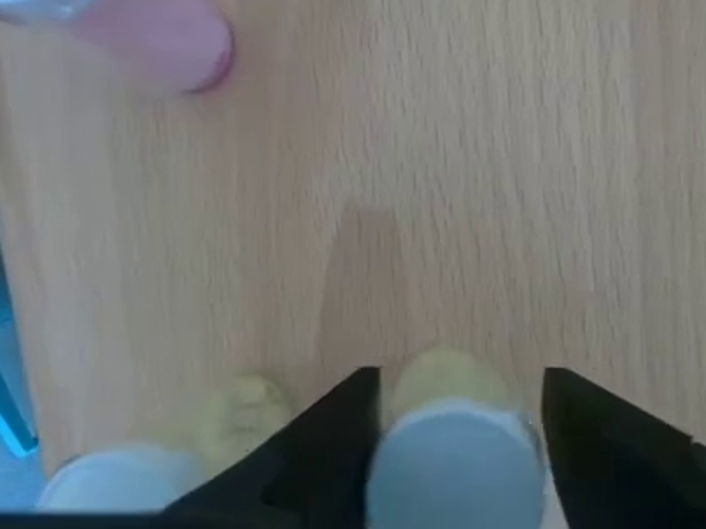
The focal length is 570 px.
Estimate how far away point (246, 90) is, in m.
0.141
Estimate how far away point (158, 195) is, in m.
0.145
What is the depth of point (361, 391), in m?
0.089
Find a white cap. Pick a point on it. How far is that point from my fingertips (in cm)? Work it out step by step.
Where the fingertips would meet: at (473, 383), depth ≈ 10.9 cm
White cap: at (458, 472), depth ≈ 7.9 cm
Forward = object depth - fingertip depth = 7.9 - 10.9 = -3.0 cm
Right of the fingertips ≈ -0.5 cm
Down from the fingertips ≈ 0.7 cm
Straight-line distance = √(forward² + right² + down²) = √((-3.0)² + (-0.5)² + 0.7²) = 3.1 cm
